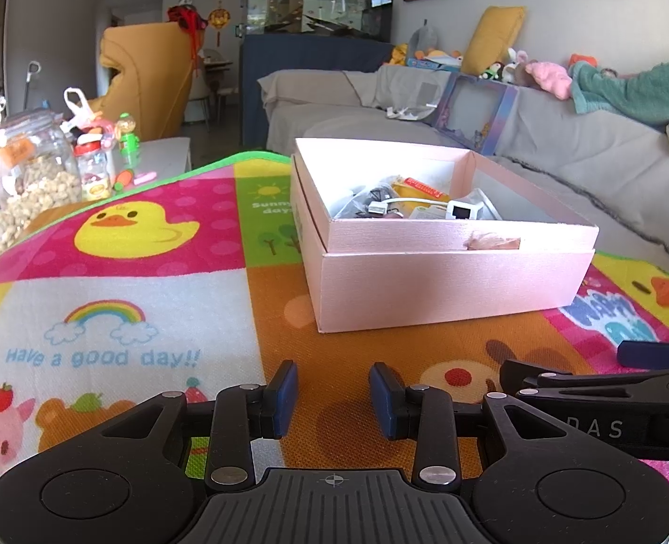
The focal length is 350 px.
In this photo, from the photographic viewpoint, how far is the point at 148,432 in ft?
0.244

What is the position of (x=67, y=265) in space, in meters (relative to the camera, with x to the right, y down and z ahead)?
(-0.215, -0.008, 0.226)

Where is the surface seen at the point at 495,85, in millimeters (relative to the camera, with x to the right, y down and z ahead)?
(570, -667, 1038)

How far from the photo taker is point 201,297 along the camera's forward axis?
218 mm

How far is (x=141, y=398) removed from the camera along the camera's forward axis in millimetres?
145

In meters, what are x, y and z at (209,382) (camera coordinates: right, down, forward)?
(-0.062, 0.054, 0.162)

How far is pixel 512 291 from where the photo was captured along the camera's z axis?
20.9cm

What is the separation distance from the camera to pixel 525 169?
0.937 m

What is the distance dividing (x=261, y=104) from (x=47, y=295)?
6.868ft

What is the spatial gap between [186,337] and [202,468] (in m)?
0.085

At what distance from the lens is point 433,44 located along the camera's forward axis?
5.324 feet

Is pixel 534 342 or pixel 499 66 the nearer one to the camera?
pixel 534 342

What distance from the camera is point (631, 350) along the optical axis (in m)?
0.174

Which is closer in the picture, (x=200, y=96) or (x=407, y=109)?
(x=407, y=109)

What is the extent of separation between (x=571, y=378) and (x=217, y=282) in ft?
0.702

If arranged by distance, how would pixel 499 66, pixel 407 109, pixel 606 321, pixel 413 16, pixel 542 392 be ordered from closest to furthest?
pixel 542 392 → pixel 606 321 → pixel 499 66 → pixel 407 109 → pixel 413 16

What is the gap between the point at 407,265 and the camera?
182 mm

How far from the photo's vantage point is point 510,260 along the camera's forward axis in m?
0.194

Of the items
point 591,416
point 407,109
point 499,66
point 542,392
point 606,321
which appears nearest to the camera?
point 591,416

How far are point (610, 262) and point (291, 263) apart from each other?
0.412 m

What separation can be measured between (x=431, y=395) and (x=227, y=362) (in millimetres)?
114

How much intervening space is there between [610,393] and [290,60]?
2.290 meters

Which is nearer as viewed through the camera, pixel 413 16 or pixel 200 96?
pixel 413 16
